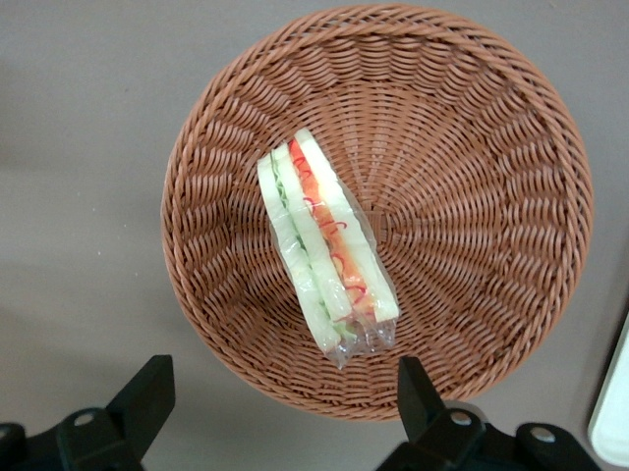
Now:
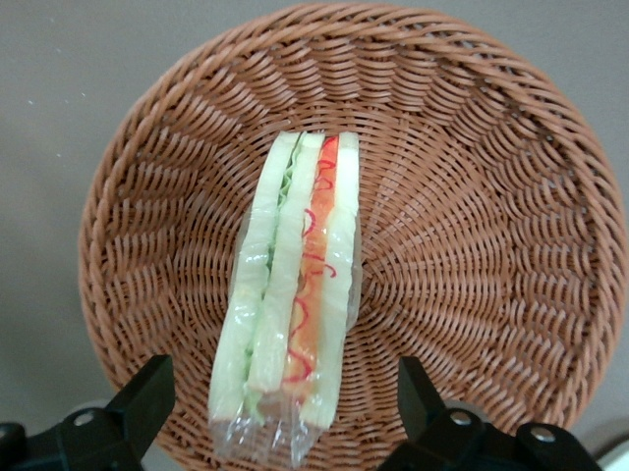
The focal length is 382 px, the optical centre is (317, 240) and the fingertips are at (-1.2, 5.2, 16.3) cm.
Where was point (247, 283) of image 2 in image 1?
[295, 265]
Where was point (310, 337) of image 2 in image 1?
[351, 270]
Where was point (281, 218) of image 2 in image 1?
[292, 214]
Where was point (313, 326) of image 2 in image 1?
[349, 263]
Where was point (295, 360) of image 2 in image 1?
[351, 290]
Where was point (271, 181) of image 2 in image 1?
[271, 196]
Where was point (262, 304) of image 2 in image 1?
[312, 270]
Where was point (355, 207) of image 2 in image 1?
[334, 176]
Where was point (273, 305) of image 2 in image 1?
[318, 266]
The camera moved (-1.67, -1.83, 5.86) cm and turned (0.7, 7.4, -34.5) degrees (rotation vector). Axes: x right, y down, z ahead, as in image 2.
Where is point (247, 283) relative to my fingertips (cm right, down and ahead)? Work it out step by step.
Match in image 1: (295, 265)
Lens distortion: small
With the camera's turn undone = (295, 265) rotated by (-0.7, -7.4, 34.5) degrees = (236, 238)
Disparity in y = 238 - 283 = -45 px
Pixels from centre = 238 - 240 = -2 px
Depth = (focal length * move down - pixels from centre * move ahead) / disparity = (382 * (-1.83) - (-2) * 5.86) / (-45) = (-699.06 - (-11.72)) / (-45) = -687.34 / (-45) = 15.3 cm
Right of the camera = (x - centre x) * depth / focal length = (247 - 317) * 15.3 / 382 = -2.8 cm
Down from the camera = (y - centre y) * depth / focal length = (283 - 240) * 15.3 / 382 = 1.7 cm
From the fingertips = (right, down, depth) - fingertips = (-2.8, 1.7, 15.3) - (-1.2, 5.2, 16.3) = (-1.6, -3.5, -1.0) cm
Between the fingers? no
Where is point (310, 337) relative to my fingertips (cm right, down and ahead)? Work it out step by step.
Match in image 1: (351, 270)
Lens distortion: small
With the camera's turn undone = (351, 270) rotated by (-0.7, -7.4, 34.5) degrees = (280, 274)
Disparity in y = 274 - 337 = -63 px
Pixels from centre = 274 - 240 = 34 px
Depth = (focal length * move down - pixels from centre * move ahead) / disparity = (382 * (-1.83) - 34 * 5.86) / (-63) = (-699.06 - 199.24) / (-63) = -898.3 / (-63) = 14.3 cm
Right of the camera = (x - centre x) * depth / focal length = (310 - 317) * 14.3 / 382 = -0.3 cm
Down from the camera = (y - centre y) * depth / focal length = (337 - 240) * 14.3 / 382 = 3.6 cm
From the fingertips = (right, down, depth) - fingertips = (-0.3, 3.6, 14.3) - (-1.2, 5.2, 16.3) = (0.9, -1.6, -2.0) cm
Between the fingers? no
